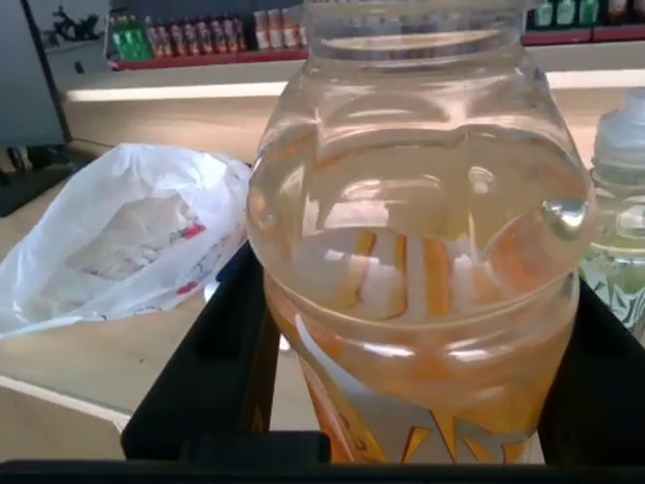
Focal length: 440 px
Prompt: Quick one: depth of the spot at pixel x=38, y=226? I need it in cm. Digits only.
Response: 61.9

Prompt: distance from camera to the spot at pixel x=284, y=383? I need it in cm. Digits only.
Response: 40.4

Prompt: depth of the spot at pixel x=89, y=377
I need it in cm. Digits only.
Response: 47.5

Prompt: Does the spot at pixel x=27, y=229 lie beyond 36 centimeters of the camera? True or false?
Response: True.

